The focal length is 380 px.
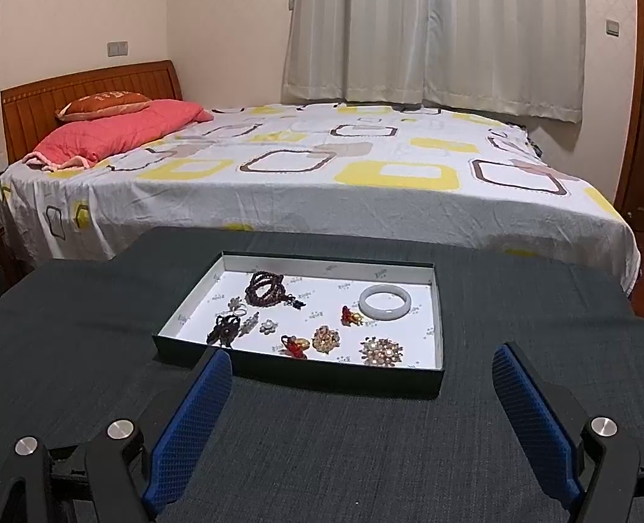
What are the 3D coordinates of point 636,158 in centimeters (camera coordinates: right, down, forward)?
(182.9, -60.6, 157.2)

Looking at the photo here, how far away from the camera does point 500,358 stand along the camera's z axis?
10.3 cm

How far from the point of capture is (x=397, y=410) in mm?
344

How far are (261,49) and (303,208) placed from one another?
5.624ft

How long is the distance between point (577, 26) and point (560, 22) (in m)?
0.105

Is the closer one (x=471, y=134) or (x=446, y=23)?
(x=471, y=134)

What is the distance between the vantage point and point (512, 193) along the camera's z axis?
0.660 metres

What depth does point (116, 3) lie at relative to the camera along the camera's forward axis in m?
1.556

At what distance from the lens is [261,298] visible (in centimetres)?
50.8

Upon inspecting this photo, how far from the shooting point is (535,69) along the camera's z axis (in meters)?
1.528

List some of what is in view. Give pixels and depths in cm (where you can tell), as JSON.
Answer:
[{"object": "dark bead bracelet", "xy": [267, 288]}, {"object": "dark grey table", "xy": [358, 485], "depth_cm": 27.6}, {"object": "shallow black tray", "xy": [296, 375], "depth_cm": 37.7}, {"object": "white jade bangle", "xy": [385, 302]}, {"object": "gold brooch", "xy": [382, 351], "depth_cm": 40.8}]

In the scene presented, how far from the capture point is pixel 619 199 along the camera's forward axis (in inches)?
68.42

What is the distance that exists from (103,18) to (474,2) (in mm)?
2004

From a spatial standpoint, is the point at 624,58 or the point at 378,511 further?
the point at 624,58

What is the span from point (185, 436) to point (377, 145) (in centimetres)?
106.9

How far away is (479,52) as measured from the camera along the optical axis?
1.573m

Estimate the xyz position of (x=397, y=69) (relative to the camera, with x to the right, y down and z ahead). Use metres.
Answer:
(0.376, -1.007, 1.759)

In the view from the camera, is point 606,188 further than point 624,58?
Yes
